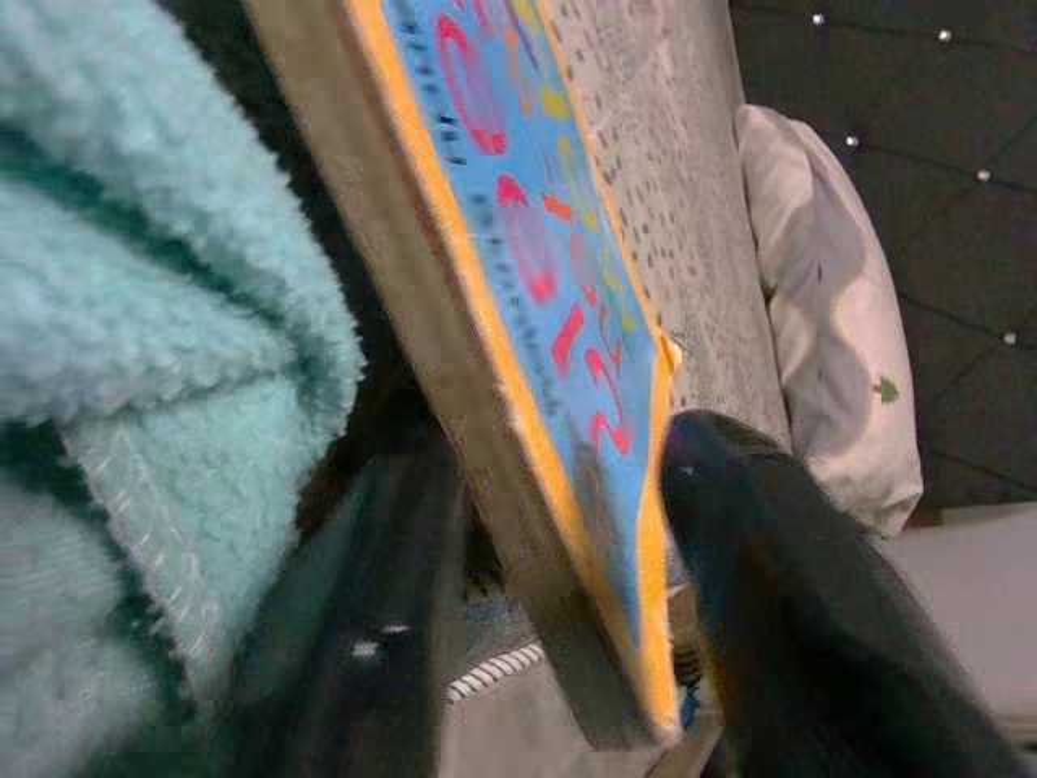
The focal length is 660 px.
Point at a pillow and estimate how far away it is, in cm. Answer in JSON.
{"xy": [840, 349], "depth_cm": 88.8}
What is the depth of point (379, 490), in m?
0.079
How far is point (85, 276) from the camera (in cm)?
5.1
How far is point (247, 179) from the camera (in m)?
0.064
